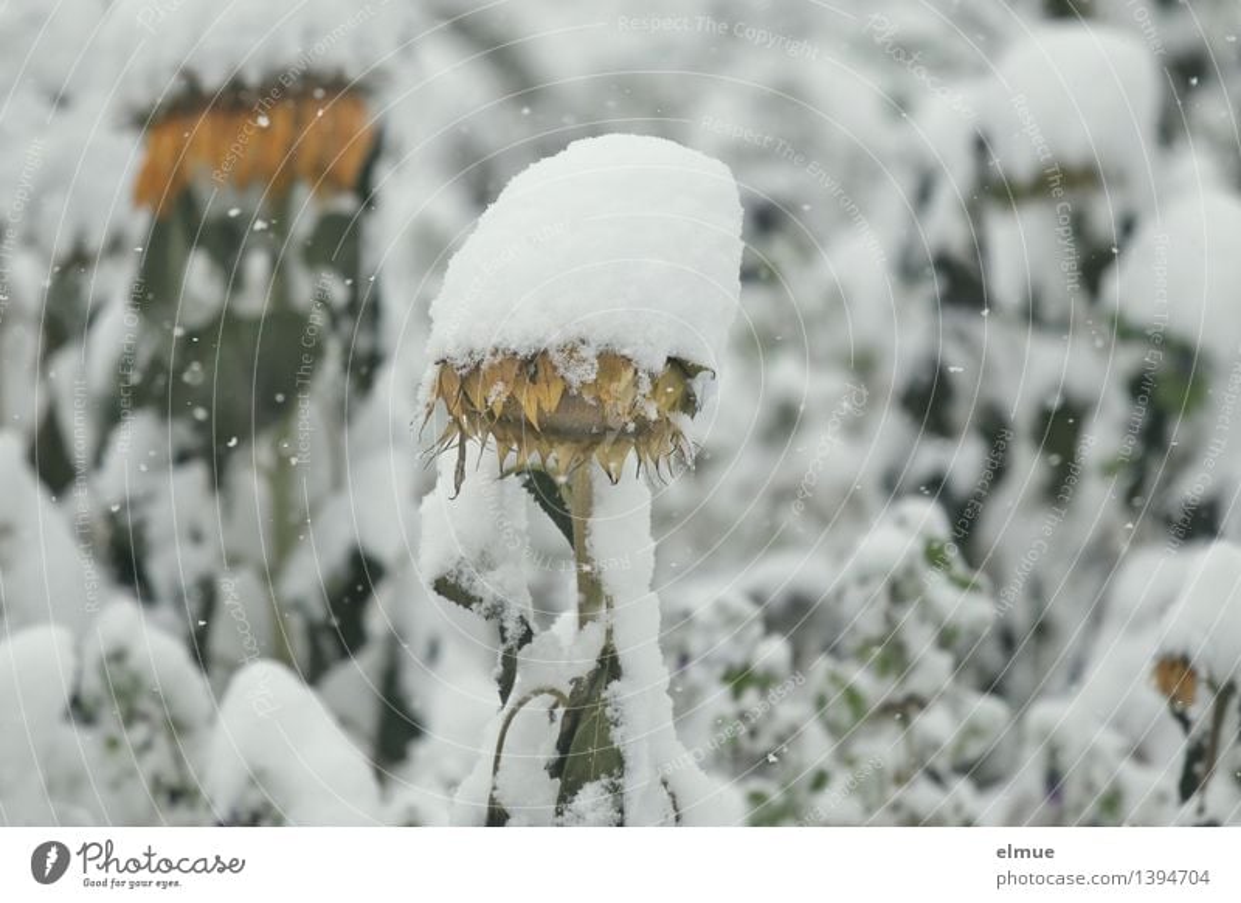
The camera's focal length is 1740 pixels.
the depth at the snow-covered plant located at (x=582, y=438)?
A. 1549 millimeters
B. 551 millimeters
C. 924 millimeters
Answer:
C
